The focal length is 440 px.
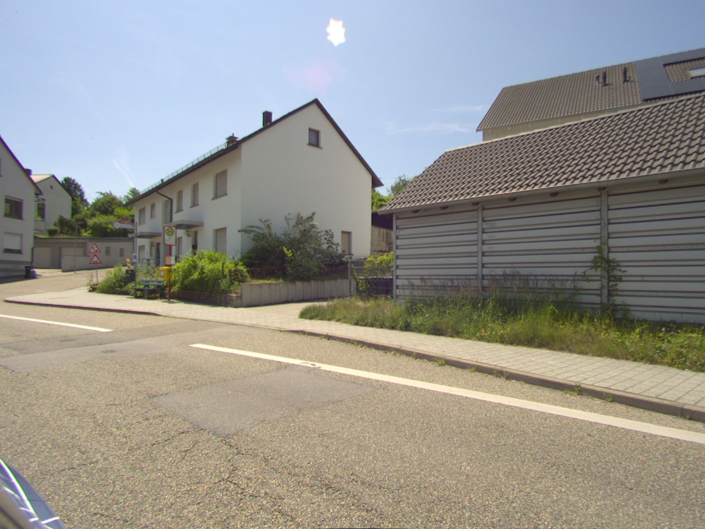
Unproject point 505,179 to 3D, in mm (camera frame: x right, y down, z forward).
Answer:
(3283, -1774, 9329)

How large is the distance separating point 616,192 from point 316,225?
1291 cm

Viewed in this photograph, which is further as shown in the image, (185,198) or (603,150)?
(185,198)

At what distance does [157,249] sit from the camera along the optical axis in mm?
30099

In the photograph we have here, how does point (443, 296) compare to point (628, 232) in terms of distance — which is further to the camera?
point (443, 296)

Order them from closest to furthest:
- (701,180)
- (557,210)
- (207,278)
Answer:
1. (701,180)
2. (557,210)
3. (207,278)

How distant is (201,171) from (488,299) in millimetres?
19012

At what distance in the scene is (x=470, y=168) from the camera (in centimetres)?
1093

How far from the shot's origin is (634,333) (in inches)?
258

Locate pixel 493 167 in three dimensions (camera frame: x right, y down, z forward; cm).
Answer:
(334, -222, 1029)

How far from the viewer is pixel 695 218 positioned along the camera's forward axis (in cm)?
684

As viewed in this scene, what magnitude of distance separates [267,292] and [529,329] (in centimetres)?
1068

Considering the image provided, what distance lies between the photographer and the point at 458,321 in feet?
28.5

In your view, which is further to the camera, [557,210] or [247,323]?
[247,323]

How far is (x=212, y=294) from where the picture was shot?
15894 mm

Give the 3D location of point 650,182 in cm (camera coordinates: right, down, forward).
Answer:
(503, -134, 730)

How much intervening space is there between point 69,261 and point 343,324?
4156 cm

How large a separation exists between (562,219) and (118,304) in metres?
15.6

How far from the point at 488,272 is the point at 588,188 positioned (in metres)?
2.51

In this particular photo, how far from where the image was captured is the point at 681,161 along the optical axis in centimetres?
686

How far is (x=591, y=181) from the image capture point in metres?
7.51

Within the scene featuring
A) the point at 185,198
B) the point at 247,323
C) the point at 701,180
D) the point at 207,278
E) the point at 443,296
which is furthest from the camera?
the point at 185,198

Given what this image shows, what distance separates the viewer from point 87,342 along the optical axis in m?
8.96
